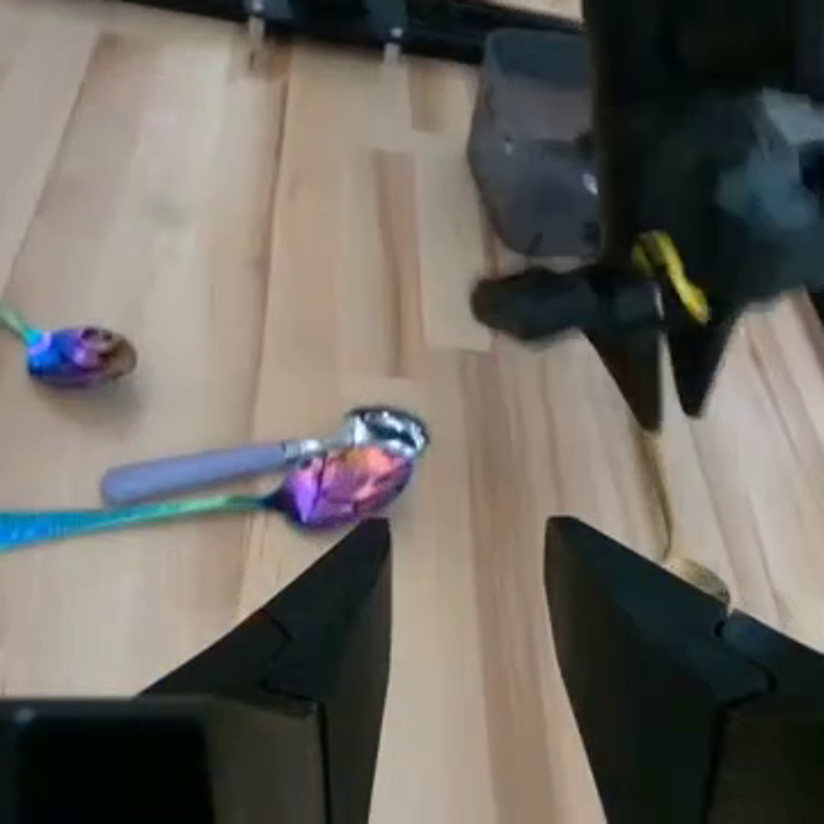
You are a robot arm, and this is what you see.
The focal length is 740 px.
Input: Does the shiny silver spoon @ column 385, row 426 lie on the left-hand or right-hand side of the gripper? Return JSON.
Output: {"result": "left"}
Input: Going 570 mm along the direction the fingers point: short of the shiny silver spoon @ column 385, row 426 still? Return JSON.
Output: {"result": false}
